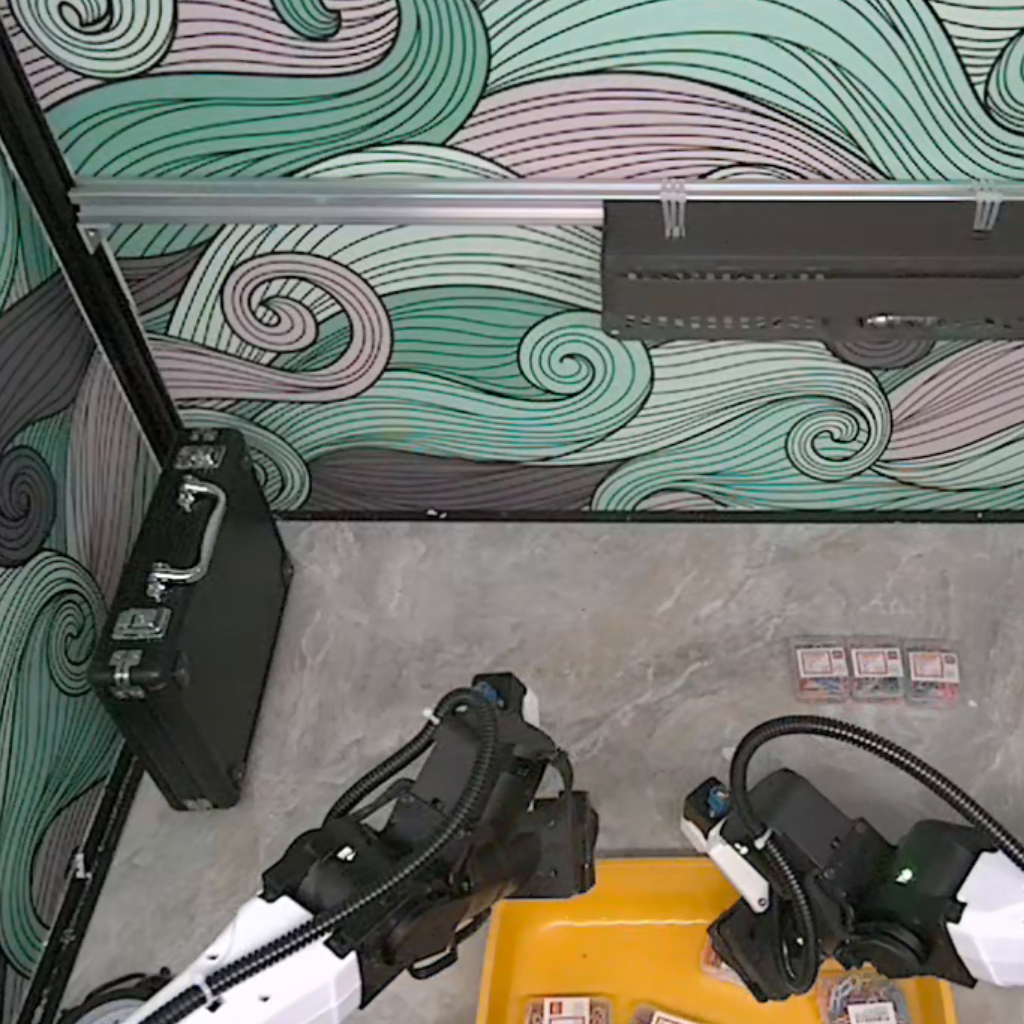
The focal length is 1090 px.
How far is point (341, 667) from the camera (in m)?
1.109
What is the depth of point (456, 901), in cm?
57.3
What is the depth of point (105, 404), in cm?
107.6
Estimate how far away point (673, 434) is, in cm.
119.1
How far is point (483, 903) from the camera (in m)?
0.633
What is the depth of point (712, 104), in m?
0.908
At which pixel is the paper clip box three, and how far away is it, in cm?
(877, 672), 107.4 cm
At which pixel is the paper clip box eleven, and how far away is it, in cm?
(820, 670), 106.7 cm
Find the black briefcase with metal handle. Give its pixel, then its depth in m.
(185, 660), 0.866 m
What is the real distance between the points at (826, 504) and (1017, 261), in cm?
37.8
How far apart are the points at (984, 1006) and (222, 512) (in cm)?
76.2
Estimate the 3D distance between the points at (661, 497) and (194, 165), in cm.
56.8
